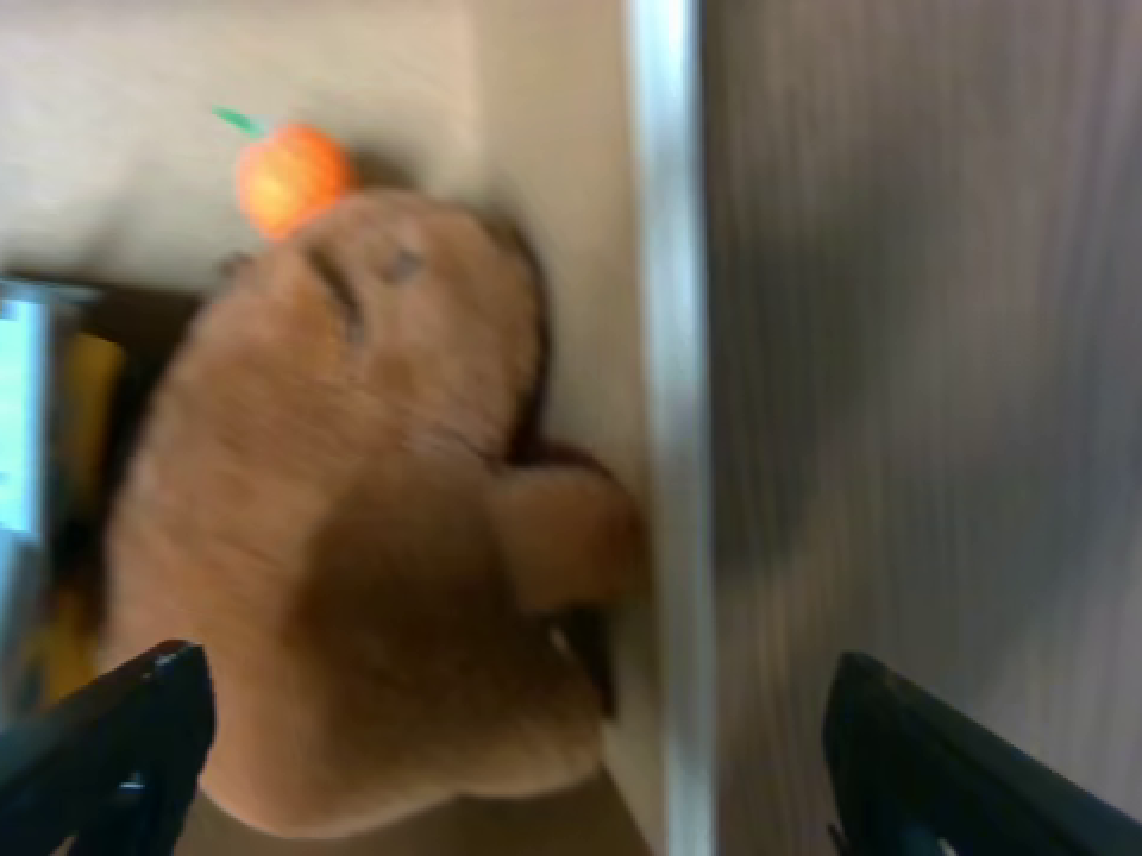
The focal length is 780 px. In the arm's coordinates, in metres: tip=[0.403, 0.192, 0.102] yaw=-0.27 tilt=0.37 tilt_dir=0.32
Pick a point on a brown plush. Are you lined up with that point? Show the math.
Brown plush: pixel (339, 545)
Spot straight below the gripper: (450, 600)
Offset right in the image ≈ -0.016 m
Offset up in the image ≈ 0.010 m
Image right, in the arm's axes = (cos(yaw), sin(yaw)) = (cos(-0.27), sin(-0.27)) = (0.964, -0.267)
Image up, in the arm's axes = (-sin(yaw), cos(yaw)) = (0.267, 0.964)
Move = offset right * image right + offset up * image up = -0.016 * (0.964, -0.267) + 0.010 * (0.267, 0.964) = (-0.013, 0.014) m
Target = tip + move = (0.403, 0.192) + (-0.013, 0.014) = (0.390, 0.206) m
Distance to move = sqrt((-0.013)^2 + 0.014^2) = 0.019 m
Lined up (within 0.02 m)? 0.019 < 0.02, so yes
